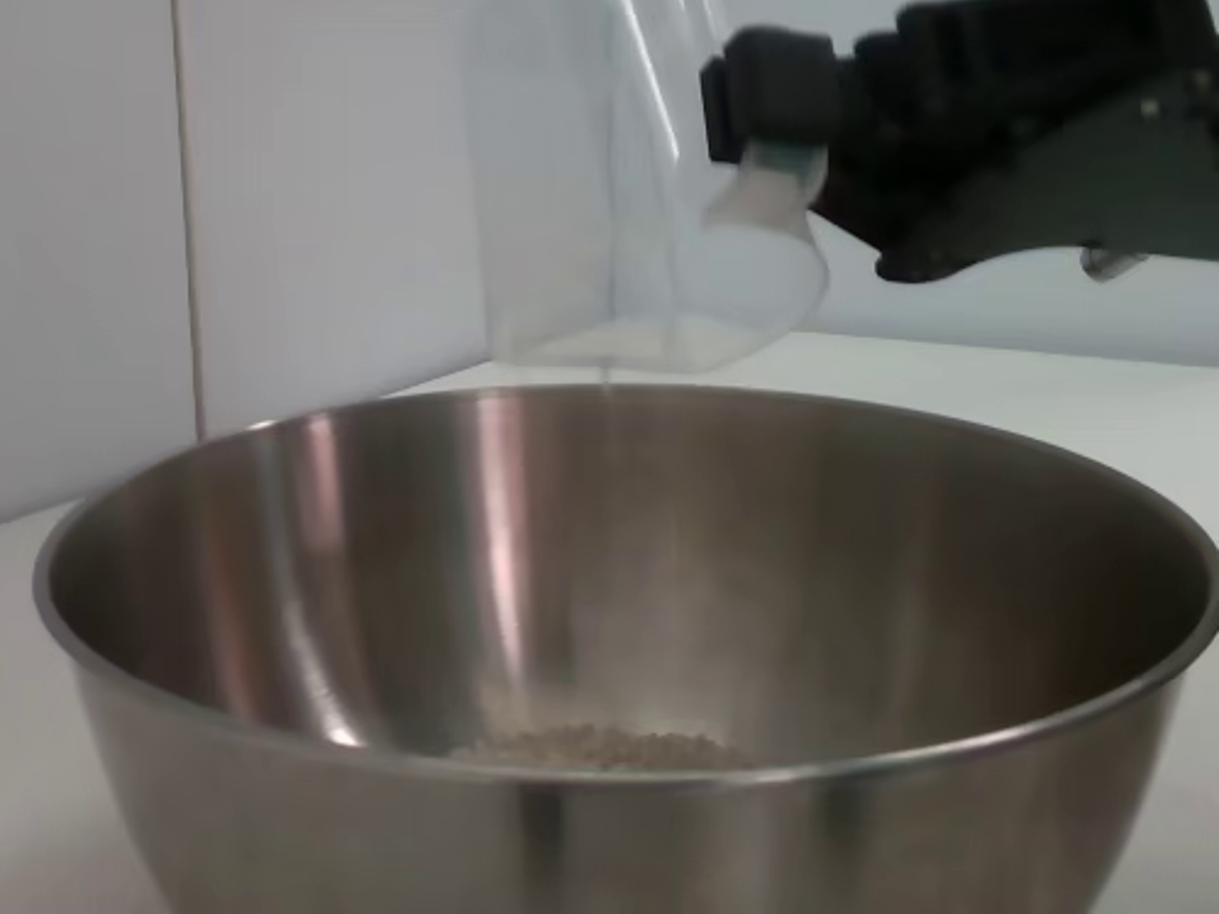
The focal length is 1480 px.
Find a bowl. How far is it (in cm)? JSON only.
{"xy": [929, 626], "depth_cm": 34.0}
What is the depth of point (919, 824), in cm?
19.7
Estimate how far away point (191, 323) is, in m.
0.675
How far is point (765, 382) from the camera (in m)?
0.796
